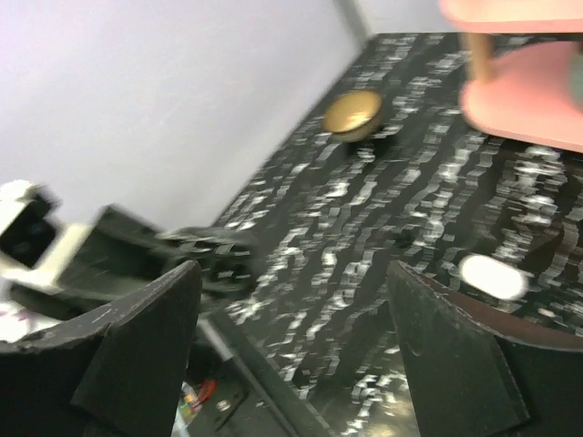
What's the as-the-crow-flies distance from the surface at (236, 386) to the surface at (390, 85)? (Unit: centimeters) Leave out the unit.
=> 63.0
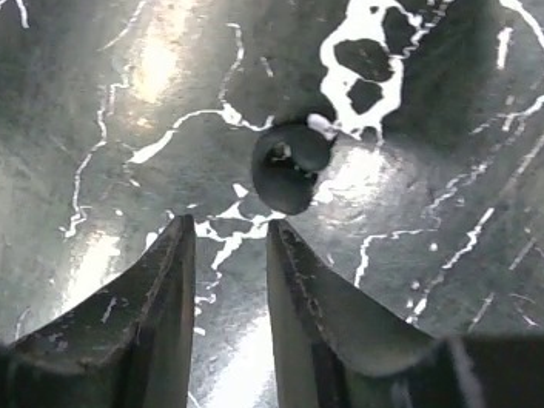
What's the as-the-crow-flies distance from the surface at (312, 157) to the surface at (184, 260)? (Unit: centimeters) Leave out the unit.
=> 6.0
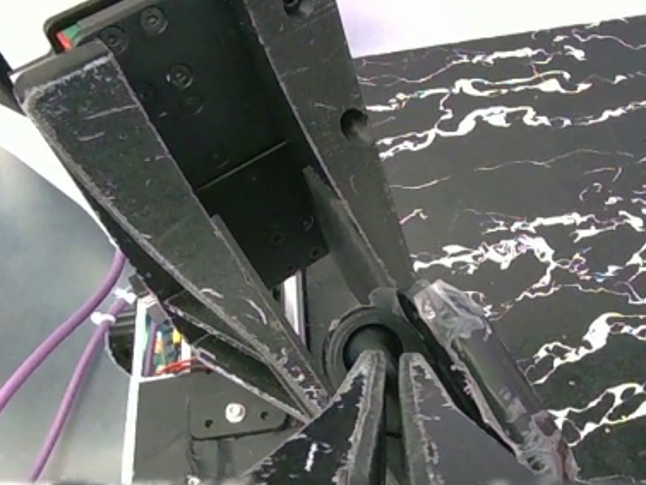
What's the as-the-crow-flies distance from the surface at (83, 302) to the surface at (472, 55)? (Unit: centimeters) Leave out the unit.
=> 40.8
